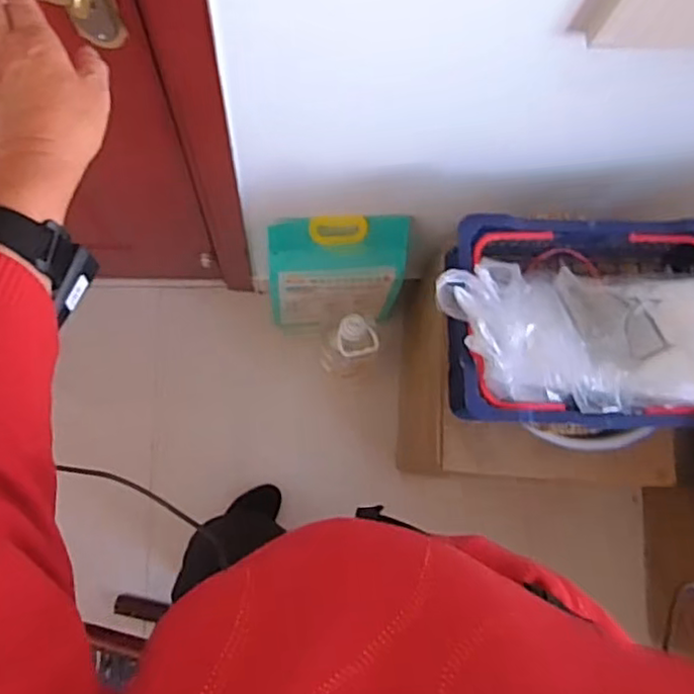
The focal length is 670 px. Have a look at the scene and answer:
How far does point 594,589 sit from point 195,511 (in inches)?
33.03

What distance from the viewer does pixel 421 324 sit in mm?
1366

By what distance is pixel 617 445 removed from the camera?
0.968m

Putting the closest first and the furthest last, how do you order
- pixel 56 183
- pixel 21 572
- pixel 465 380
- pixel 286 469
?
pixel 21 572 → pixel 56 183 → pixel 465 380 → pixel 286 469

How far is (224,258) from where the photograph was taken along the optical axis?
4.276ft

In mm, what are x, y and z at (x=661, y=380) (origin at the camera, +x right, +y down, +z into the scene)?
(392, 41, 873)

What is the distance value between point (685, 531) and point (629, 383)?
51.8 cm

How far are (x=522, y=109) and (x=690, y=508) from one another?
2.530ft

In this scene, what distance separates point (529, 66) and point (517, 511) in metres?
0.887

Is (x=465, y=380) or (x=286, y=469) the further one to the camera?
(x=286, y=469)

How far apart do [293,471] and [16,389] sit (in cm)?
108.1

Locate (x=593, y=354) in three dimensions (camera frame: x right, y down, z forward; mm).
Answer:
(310, 9, 873)

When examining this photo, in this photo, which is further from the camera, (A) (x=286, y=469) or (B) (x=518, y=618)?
(A) (x=286, y=469)

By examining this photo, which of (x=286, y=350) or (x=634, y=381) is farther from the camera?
(x=286, y=350)

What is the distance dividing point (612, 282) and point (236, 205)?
0.566m

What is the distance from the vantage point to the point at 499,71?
1.225 m

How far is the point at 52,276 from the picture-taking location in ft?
1.306

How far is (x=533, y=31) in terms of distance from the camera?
1.163 m

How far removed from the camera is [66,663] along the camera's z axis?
0.247 metres

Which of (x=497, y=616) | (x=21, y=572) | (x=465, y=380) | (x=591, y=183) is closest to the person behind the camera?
(x=21, y=572)

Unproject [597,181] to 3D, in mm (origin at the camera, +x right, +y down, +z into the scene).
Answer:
(458, -305, 1256)

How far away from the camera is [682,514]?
1.242 meters

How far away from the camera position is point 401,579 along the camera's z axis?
1.050ft
